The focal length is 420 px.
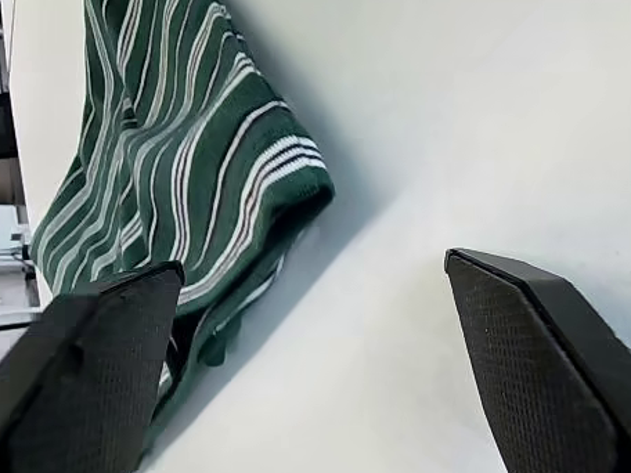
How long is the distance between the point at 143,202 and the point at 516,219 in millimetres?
182

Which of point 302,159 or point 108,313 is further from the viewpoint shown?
point 302,159

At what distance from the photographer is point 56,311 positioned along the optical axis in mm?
65

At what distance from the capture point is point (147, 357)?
8.1cm

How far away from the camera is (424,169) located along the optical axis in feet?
0.39

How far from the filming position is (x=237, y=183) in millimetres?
145

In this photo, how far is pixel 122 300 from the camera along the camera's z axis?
7.1 cm

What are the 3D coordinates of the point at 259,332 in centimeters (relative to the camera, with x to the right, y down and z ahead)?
(-2.4, 4.1, 17.7)

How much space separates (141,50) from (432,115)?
0.625ft

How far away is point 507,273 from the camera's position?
3.02 inches

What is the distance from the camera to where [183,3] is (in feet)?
0.64

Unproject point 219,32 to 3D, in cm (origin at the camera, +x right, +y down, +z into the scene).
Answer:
(-3.8, -8.1, 16.6)

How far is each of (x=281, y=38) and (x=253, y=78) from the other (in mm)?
36

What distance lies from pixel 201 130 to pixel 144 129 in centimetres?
9.5

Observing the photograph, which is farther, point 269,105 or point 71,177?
point 71,177

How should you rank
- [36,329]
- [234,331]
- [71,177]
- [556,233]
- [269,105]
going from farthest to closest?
[71,177], [234,331], [269,105], [556,233], [36,329]

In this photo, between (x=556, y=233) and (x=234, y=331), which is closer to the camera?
(x=556, y=233)

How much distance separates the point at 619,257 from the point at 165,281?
9.6 cm

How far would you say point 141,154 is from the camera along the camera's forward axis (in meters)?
0.22

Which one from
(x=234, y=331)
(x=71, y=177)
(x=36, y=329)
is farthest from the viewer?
(x=71, y=177)

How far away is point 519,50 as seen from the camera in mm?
105

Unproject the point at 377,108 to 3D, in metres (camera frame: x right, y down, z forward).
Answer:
(0.019, -0.039, 0.131)

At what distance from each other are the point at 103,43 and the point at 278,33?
18.1 cm
